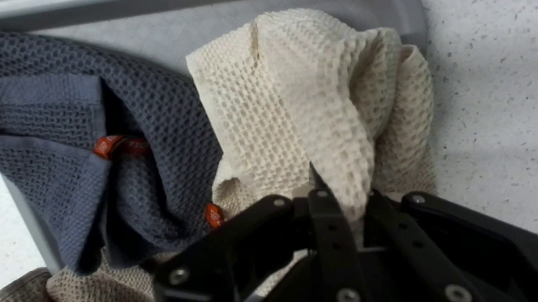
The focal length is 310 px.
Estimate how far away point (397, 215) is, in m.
0.10
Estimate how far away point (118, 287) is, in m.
0.25
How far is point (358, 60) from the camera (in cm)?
13.5
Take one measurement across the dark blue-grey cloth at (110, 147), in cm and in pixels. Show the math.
Physical size ≈ 13.4 cm
Opposite edges: (110, 53), (110, 256)
Size in the image = 256 - 53 = 203 px
